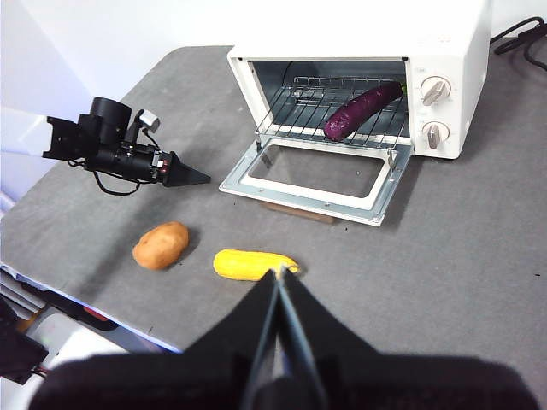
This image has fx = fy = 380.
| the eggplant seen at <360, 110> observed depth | 0.574 meters. |
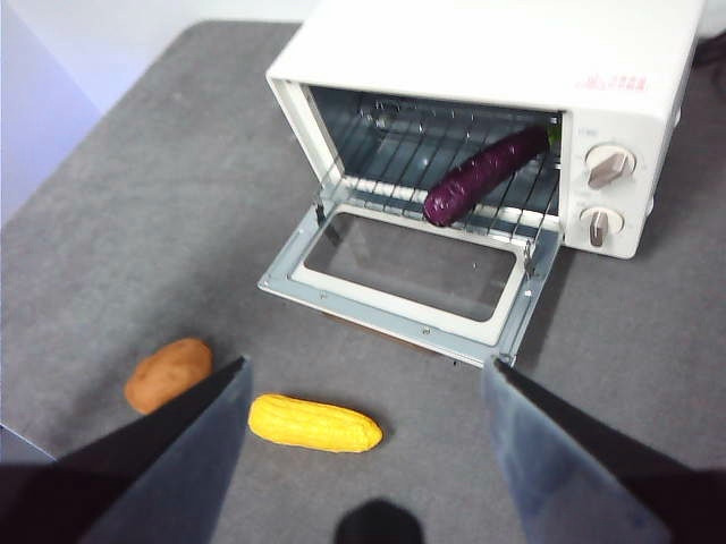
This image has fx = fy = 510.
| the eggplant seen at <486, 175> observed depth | 0.472 meters. |
